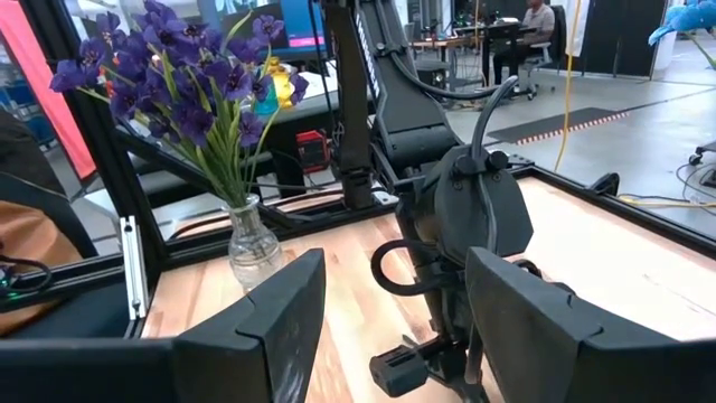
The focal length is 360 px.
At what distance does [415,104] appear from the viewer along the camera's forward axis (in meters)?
0.33

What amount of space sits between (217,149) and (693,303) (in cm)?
55.3

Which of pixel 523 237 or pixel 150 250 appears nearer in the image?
pixel 523 237

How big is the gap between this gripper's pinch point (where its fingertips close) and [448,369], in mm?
213

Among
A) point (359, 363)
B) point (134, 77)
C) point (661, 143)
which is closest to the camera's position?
point (134, 77)

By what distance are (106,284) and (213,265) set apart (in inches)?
6.64

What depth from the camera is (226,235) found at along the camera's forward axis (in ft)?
2.15

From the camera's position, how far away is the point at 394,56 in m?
0.34

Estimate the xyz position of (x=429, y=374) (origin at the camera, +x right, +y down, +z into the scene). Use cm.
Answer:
(4.9, 13.0, 27.2)

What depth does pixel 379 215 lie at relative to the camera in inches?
26.99

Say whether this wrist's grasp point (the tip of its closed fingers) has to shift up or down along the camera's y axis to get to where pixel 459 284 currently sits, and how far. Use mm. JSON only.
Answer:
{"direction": "down", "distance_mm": 46}

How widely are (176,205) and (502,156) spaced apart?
837mm

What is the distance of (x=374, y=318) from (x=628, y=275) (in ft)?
1.07

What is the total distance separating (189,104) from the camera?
32.1 centimetres

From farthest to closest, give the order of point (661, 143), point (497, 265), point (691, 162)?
point (661, 143) > point (691, 162) > point (497, 265)

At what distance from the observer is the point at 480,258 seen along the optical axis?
0.315 feet

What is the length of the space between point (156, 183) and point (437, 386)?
748mm

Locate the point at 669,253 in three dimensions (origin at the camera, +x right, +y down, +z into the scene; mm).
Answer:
(413, 68, 482)

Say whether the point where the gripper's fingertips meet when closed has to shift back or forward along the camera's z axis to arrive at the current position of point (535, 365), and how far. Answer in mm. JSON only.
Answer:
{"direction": "back", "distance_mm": 39}

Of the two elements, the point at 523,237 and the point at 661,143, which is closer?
the point at 523,237

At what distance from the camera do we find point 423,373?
26.9 cm

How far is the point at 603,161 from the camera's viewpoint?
9.295 feet

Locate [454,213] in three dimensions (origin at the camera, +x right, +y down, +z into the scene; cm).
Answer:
(5.8, 0.6, 22.9)

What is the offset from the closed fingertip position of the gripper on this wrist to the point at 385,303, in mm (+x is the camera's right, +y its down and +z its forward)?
(17, 111, 357)

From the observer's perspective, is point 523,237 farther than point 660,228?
No

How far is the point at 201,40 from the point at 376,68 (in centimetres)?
15.1

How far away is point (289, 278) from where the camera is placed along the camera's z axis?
81 millimetres
